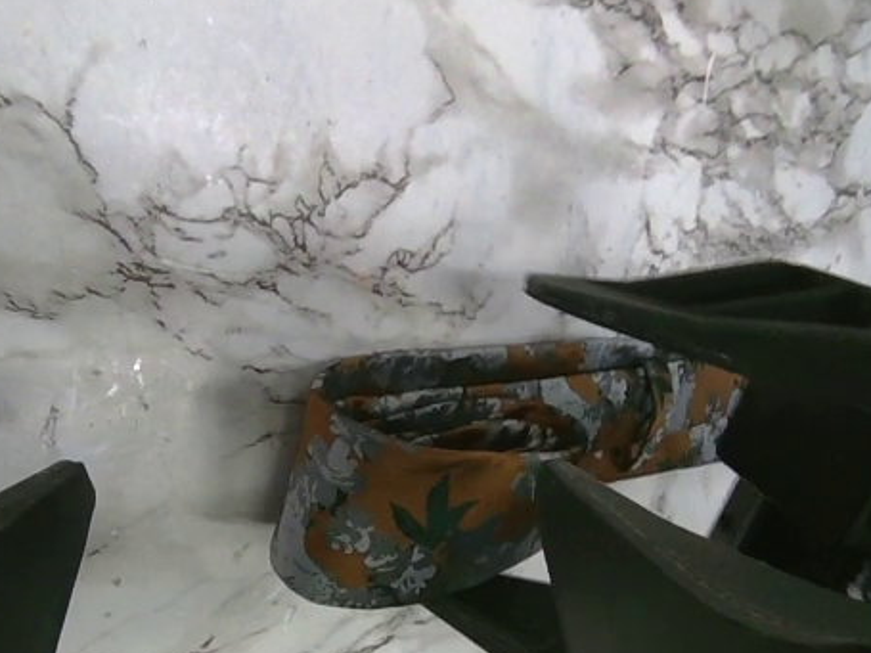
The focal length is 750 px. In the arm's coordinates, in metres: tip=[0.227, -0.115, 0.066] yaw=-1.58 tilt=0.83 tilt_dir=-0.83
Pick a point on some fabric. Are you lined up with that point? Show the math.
Fabric: at (410, 506)
Going straight down, the gripper lands at: (183, 398)
Offset right in the image ≈ 0.035 m
Offset up in the image ≈ -0.022 m
Image right, in the arm's axes = (cos(yaw), sin(yaw)) = (cos(-1.58), sin(-1.58)) = (-0.009, -1.000)
Image up, in the arm's axes = (-sin(yaw), cos(yaw)) = (1.000, -0.009)
Move = offset right × image right + offset up × image up = 0.035 × (-0.009, -1.000) + (-0.022) × (1.000, -0.009) = (-0.022, -0.035) m
Target = tip + move = (0.227, -0.115) + (-0.022, -0.035) = (0.205, -0.150) m
Length of the move = √((-0.022)² + (-0.035)²) = 0.041 m
Lined up (within 0.02 m)? 0.041 ≥ 0.02, so no
